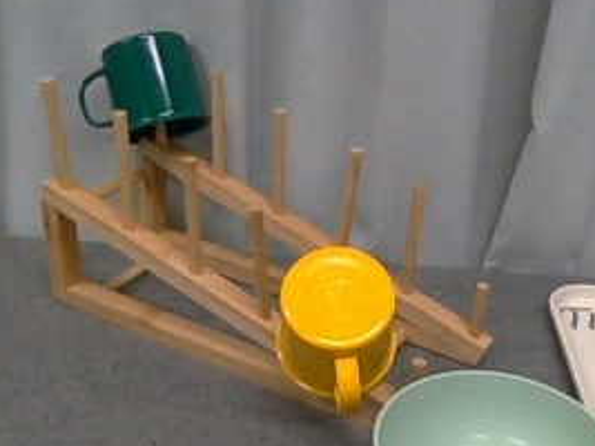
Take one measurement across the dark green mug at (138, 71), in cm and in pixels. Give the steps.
Physical span ≈ 7.4 cm
Edges: (134, 37), (148, 136)
Apparent span = √((148 − 134)² + (136 − 37)²) = 100 px
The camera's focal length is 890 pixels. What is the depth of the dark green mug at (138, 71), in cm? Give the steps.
Depth = focal length × physical span / apparent span = 890 × 7.4 / 100 = 65.9 cm
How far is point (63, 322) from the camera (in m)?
0.677
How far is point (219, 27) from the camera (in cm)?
68.0
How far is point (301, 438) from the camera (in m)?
0.577
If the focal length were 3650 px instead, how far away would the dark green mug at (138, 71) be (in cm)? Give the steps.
Depth = focal length × physical span / apparent span = 3650 × 7.4 / 100 = 270.1 cm
